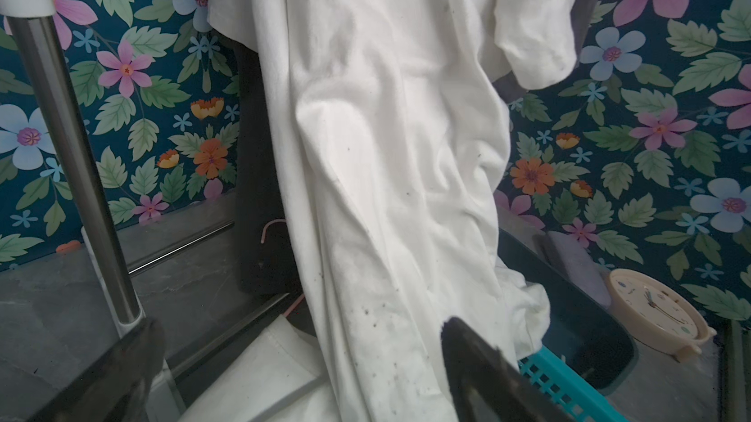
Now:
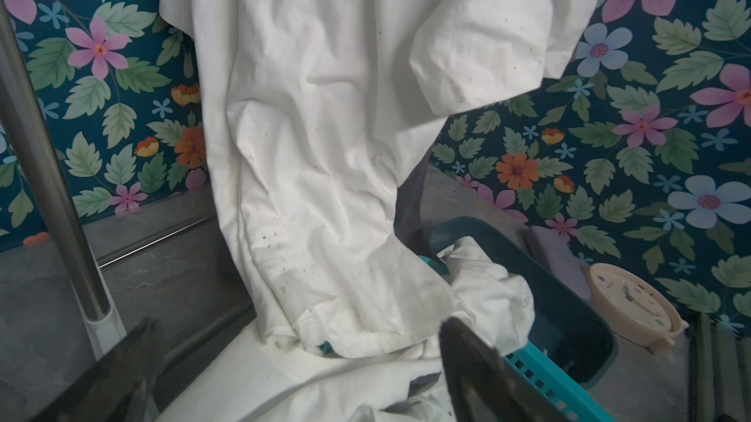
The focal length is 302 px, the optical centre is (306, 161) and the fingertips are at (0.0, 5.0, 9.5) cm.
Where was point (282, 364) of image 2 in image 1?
[301, 364]
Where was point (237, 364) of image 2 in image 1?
[257, 364]
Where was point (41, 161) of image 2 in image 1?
[84, 173]
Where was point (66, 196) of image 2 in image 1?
[103, 205]
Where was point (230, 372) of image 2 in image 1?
[251, 371]
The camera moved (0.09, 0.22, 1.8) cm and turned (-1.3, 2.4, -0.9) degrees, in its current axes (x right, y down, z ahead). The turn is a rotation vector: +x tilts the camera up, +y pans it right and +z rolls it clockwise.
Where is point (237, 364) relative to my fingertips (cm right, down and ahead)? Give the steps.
In image 1: (257, 364)
Lens distortion: small, but non-square pixels can throw off triangulation
Depth ≈ 25.9 cm
Right of the camera ≈ -5.9 cm
Down from the camera ≈ 16.3 cm
Offset = (right, down, depth) − fingertips = (-5.9, 16.3, 25.9) − (0.0, 5.0, 9.5) = (-5.9, 11.3, 16.4) cm
Between the fingers? no
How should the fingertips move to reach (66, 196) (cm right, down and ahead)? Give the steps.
In image 1: (103, 205)
Lens distortion: small
Corrected for the turn = (103, 205) rotated by (1.3, -2.4, 0.9) degrees = (84, 196)
Disparity in x = 84 − 66 = 18 px
Pixels from centre = 84 − 306 = -222 px
Depth = (focal length × move right − pixels from centre × move ahead) / disparity = (302 × 0.09 − (-222) × 1.8) / 18 = (27.18 − (-399.6)) / 18 = 426.78 / 18 = 23.7 cm
Right of the camera ≈ -18.9 cm
Down from the camera ≈ 2.6 cm
Offset = (right, down, depth) − fingertips = (-18.9, 2.6, 23.7) − (0.0, 5.0, 9.5) = (-18.9, -2.4, 14.2) cm
Between the fingers? no
